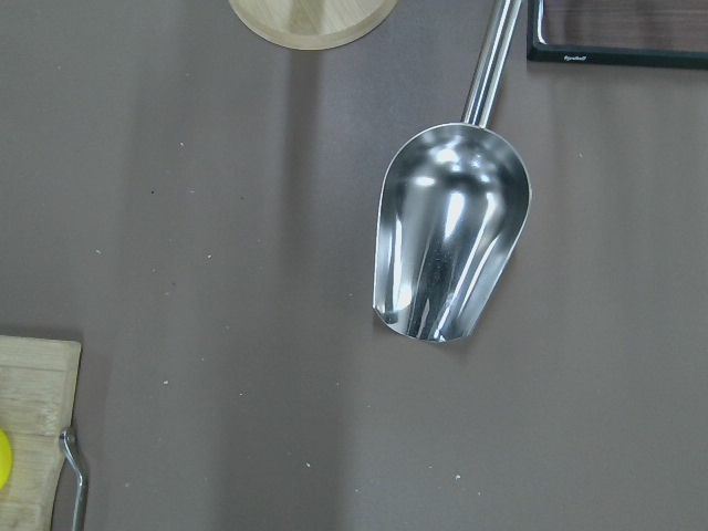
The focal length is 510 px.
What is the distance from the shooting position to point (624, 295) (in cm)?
36.7

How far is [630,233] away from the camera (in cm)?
37.3

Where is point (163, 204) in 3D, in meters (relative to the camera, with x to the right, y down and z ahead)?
(-0.148, -0.046, 0.393)

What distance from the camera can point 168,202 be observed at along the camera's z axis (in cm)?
39.3

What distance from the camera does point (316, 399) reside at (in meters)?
0.365

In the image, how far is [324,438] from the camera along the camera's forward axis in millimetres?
361

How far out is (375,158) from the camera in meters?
0.391

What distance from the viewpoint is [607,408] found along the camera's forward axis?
0.355 m

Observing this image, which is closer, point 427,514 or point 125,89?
point 427,514

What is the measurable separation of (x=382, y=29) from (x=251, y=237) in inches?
7.69

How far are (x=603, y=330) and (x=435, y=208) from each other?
5.85 inches

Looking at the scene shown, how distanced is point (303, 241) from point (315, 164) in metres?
0.061

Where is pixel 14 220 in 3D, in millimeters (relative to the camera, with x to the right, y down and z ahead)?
(-265, -34, 397)

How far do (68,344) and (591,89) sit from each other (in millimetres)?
432

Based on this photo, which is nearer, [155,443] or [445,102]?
[155,443]

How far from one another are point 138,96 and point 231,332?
8.01 inches

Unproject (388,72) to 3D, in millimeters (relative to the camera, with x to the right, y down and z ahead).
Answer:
(26, -150, 401)

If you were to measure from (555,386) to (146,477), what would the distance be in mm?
296

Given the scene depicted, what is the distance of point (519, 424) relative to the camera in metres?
0.356

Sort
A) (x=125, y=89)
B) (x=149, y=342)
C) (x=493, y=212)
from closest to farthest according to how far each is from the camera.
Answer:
(x=493, y=212) < (x=149, y=342) < (x=125, y=89)

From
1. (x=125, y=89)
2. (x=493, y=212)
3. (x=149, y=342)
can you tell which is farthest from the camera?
(x=125, y=89)

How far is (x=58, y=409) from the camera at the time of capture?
357 mm

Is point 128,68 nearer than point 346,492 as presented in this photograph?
No
